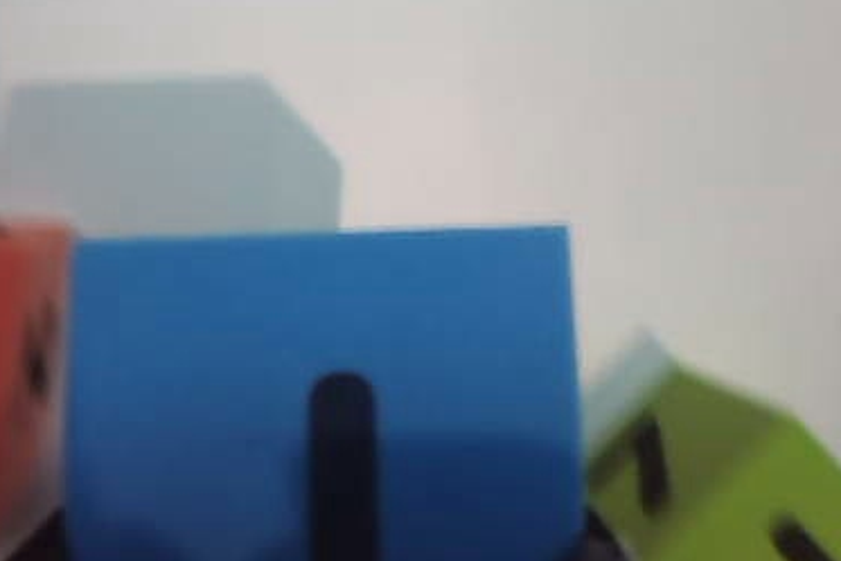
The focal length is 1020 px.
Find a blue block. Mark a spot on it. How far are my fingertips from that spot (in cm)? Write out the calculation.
Where the fingertips would meet: at (327, 545), depth ≈ 9.5 cm
Blue block: at (219, 539), depth ≈ 9.7 cm
Ahead = object depth - fingertip depth = 9.7 - 9.5 = 0.2 cm
Right of the fingertips ≈ -1.0 cm
Down from the fingertips ≈ 0.0 cm
Straight-line distance = sqrt(ahead^2 + right^2 + down^2) = sqrt(0.2^2 + (-1.0)^2 + 0.0^2) = 1.0 cm
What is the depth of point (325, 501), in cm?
9.8
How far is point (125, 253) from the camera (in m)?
0.100
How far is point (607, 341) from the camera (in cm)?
23.8
